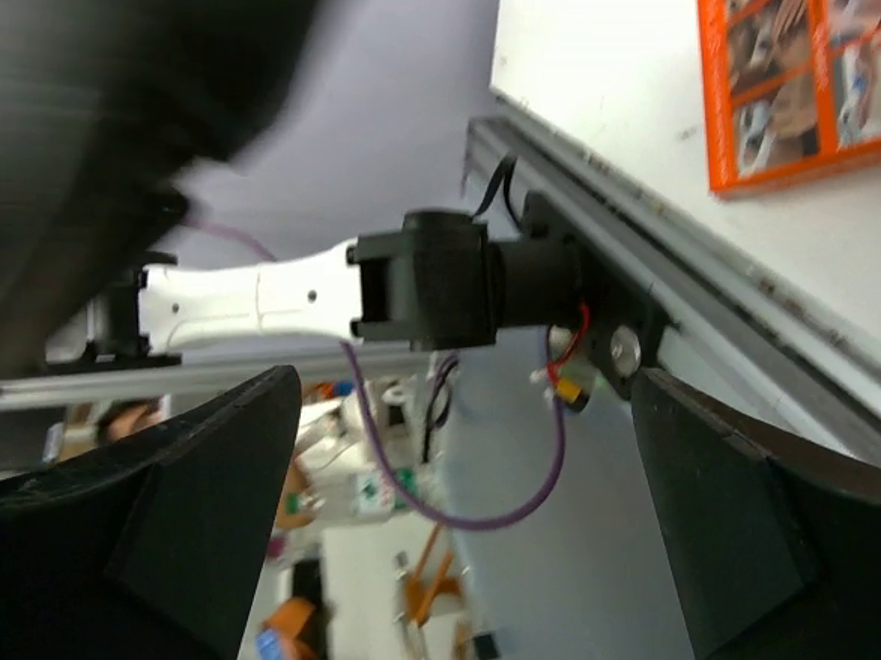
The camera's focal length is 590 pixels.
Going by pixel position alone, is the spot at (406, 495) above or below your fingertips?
Below
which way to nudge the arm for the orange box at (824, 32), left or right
Right
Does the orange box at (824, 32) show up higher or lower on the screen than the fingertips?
Higher
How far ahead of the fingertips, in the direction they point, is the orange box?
10.7 centimetres
